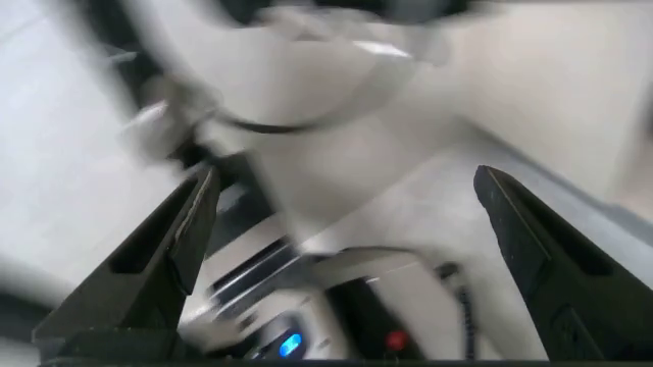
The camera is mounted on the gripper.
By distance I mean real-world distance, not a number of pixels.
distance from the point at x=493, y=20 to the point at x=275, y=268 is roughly 0.593 m
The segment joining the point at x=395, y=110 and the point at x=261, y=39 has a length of 0.395 m.
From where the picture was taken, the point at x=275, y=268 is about 0.493 m away.
